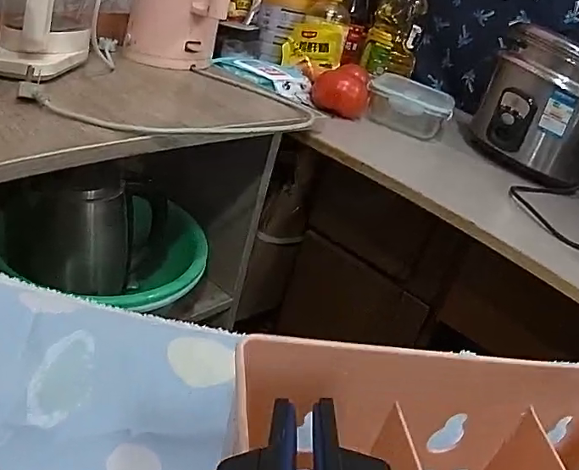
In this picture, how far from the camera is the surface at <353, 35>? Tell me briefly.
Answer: Somewhere near 101.3cm.
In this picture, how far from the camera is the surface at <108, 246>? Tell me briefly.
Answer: Somewhere near 70.5cm.
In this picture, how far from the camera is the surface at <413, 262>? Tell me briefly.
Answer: Somewhere near 81.3cm.
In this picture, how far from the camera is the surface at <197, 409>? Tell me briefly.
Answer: Somewhere near 29.5cm.
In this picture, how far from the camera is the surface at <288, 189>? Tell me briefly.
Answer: Somewhere near 90.1cm.
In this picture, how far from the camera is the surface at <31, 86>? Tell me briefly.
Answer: Somewhere near 51.4cm.
